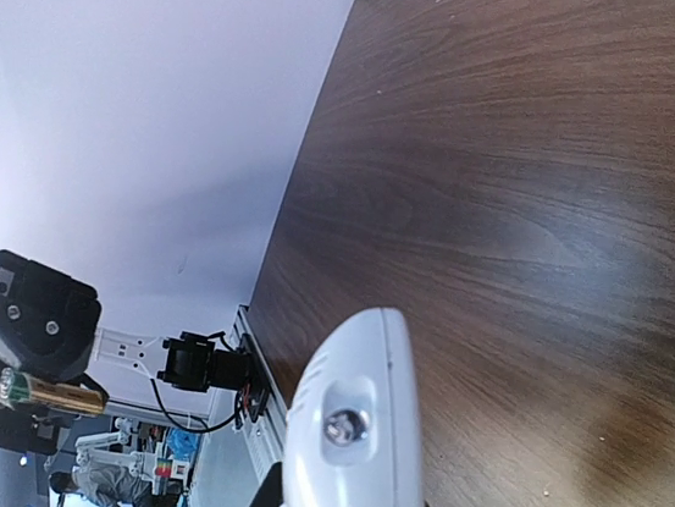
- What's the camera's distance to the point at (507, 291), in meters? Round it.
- The point at (507, 291) appears at a camera distance of 0.24 m.
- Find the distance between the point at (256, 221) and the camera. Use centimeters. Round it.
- In camera coordinates, the point at (256, 221) has a depth of 80 cm.
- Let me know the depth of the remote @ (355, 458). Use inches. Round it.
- Measured from the camera, the remote @ (355, 458) is 2 in away.
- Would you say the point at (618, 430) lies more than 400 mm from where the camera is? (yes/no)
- No.
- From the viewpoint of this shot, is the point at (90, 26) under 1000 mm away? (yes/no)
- Yes.
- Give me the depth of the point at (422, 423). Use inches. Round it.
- The z-distance from the camera to the point at (422, 423) is 11 in.
